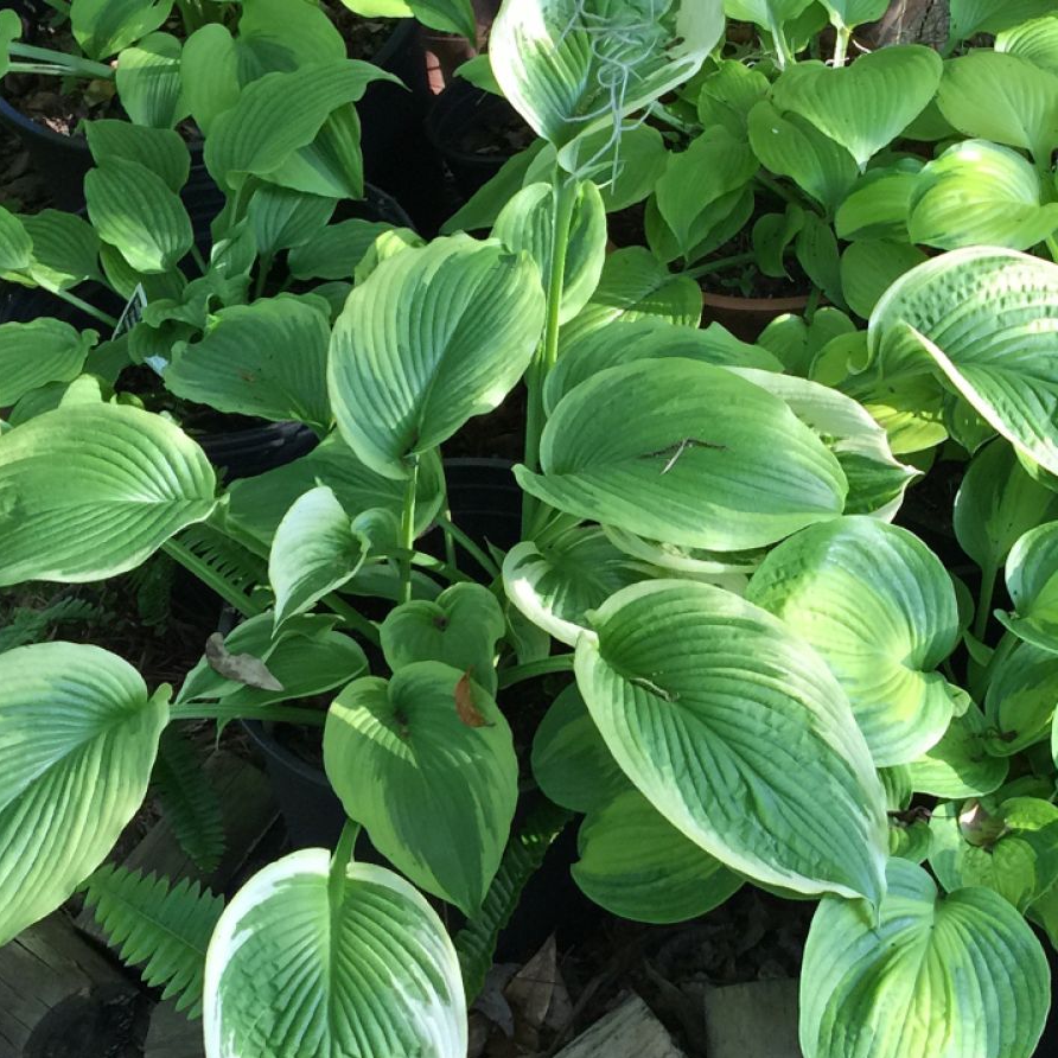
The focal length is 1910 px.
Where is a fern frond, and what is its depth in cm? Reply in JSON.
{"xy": [505, 894], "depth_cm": 157.5}
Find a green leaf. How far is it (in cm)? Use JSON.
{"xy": [686, 458], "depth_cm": 140.2}
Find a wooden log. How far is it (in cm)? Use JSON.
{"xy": [44, 1005], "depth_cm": 170.9}
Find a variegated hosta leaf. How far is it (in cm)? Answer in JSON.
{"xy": [57, 502], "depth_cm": 142.5}
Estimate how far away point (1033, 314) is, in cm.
150.1
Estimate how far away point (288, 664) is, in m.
1.54
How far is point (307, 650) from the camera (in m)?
1.55
